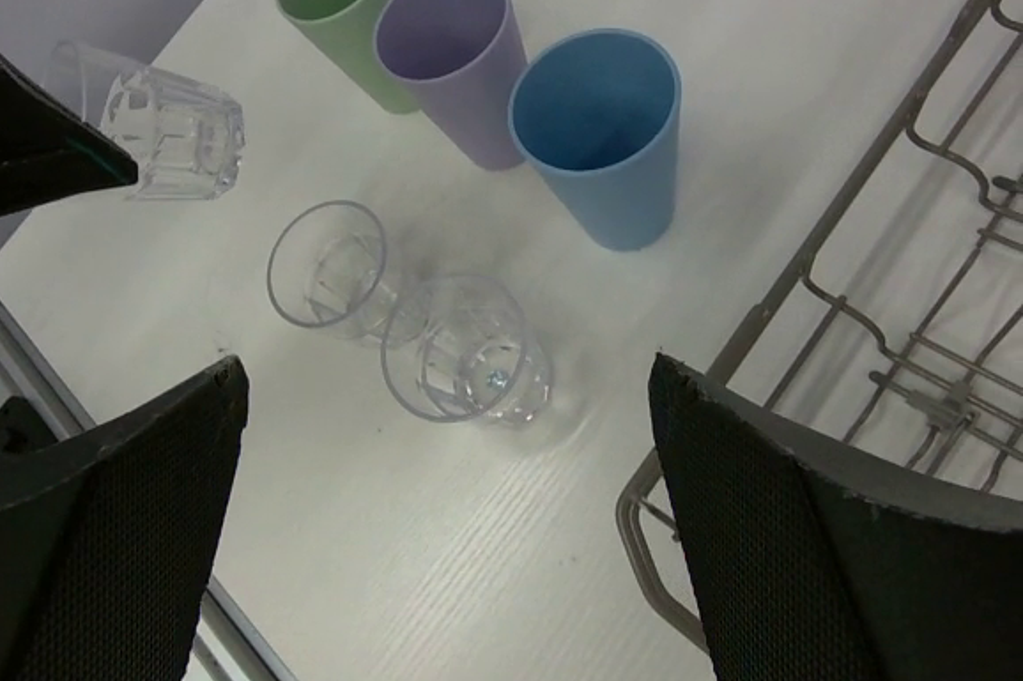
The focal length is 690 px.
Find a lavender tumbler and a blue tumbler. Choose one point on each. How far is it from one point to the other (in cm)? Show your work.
Lavender tumbler: pixel (446, 36), depth ≈ 45.7 cm
Blue tumbler: pixel (595, 103), depth ≈ 40.3 cm
Offset in the image plane ≈ 10.5 cm
Depth offset = 45.7 − 40.3 = 5.4 cm
Distance = √(offset in the image plane² + depth offset²) = √(10.5² + 5.4²) = 11.8 cm
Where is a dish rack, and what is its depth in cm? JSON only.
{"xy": [926, 382], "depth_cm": 35.8}
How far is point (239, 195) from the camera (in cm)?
59.1
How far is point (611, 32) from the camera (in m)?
0.36
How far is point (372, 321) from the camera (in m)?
0.43
